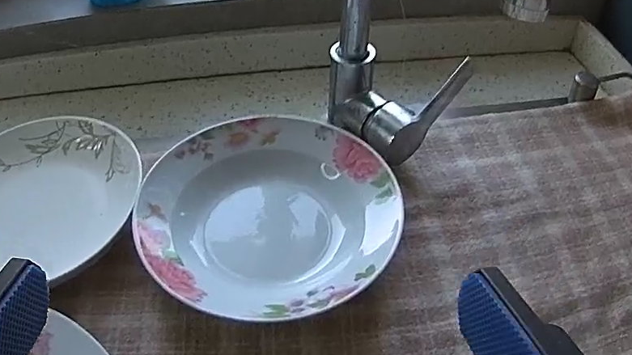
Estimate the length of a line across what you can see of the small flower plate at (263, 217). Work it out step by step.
True span ≈ 17.7 cm
Edges: (133, 219), (403, 219)
Apparent span = 403 - 133 = 270 px
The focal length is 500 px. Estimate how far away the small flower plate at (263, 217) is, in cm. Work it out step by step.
Depth = focal length · true span / apparent span = 500 · 17.7 / 270 = 32.8 cm
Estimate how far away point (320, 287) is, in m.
0.287
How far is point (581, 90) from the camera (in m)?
0.415
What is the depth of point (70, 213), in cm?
36.9
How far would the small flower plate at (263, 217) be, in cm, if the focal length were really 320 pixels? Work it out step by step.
Depth = focal length · true span / apparent span = 320 · 17.7 / 270 = 21.0 cm
